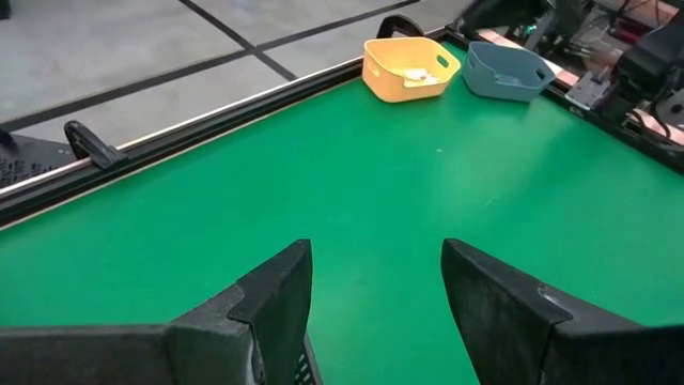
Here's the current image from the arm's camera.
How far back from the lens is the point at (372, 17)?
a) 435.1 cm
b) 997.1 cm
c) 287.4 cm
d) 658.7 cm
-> c
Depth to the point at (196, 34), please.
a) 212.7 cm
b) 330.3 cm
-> a
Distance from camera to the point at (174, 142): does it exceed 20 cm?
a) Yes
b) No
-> a
